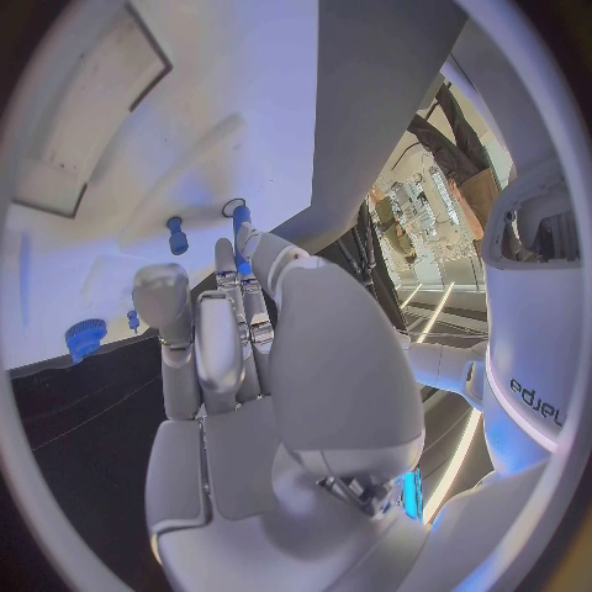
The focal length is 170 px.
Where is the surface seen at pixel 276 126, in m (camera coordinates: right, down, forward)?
(-0.008, -0.084, 0.084)

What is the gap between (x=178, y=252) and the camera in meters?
0.10

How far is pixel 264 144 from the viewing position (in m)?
0.09

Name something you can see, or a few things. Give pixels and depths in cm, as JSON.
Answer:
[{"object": "blue peg", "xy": [241, 216], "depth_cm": 12.5}]

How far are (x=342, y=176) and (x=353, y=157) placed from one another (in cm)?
3.3

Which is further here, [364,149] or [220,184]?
[364,149]

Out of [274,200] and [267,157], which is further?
[274,200]

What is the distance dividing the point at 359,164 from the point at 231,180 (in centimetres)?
17.1

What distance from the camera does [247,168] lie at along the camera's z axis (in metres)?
0.10

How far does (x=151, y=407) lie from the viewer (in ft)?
1.88

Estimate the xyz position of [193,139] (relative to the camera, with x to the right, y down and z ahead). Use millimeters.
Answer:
(-49, -63, 62)

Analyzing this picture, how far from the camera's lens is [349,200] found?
0.973ft

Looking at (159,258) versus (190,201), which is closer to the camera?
(190,201)

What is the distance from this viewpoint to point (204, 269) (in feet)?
0.68

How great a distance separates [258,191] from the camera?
135 mm

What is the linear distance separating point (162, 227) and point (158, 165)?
4.7 centimetres

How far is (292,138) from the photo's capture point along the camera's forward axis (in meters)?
0.10

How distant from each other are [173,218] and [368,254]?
677 mm
